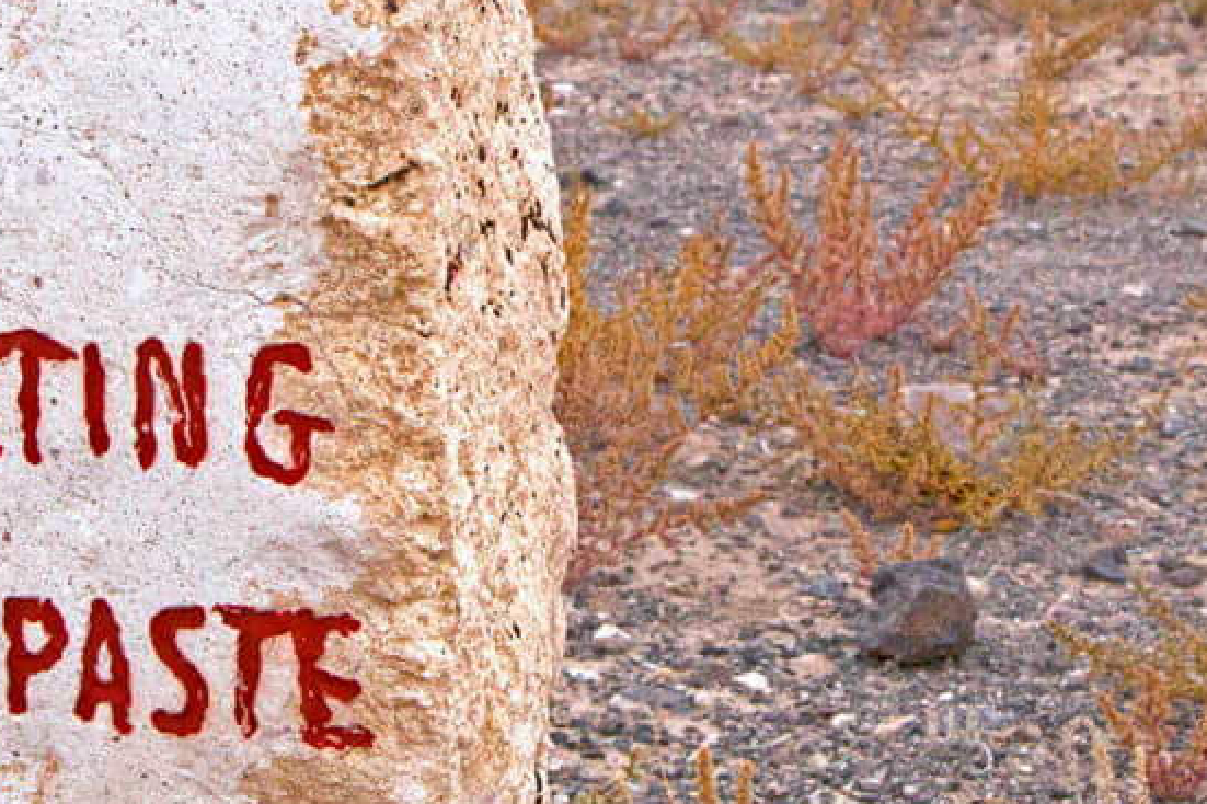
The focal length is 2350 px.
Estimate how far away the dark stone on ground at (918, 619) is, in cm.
357.6
